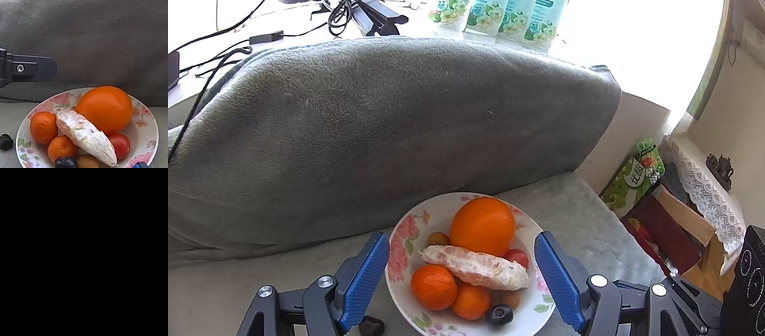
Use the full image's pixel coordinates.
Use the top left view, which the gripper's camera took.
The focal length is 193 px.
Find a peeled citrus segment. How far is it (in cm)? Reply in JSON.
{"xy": [86, 136], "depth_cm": 19.8}
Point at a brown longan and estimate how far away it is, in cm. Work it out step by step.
Position in the image: (87, 166)
Endpoints: (77, 166), (99, 166)
Apparent size = 99 − 77 = 22 px
Physical size ≈ 2.4 cm
Distance from the camera = focal length × physical size ÷ apparent size = 193 × 2.4 ÷ 22 = 21.1 cm
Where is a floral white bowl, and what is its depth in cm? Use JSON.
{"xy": [147, 128], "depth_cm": 22.1}
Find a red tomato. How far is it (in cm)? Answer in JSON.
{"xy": [120, 146], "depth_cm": 20.6}
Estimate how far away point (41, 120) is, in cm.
22.7
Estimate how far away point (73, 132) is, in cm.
20.3
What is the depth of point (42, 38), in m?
0.260
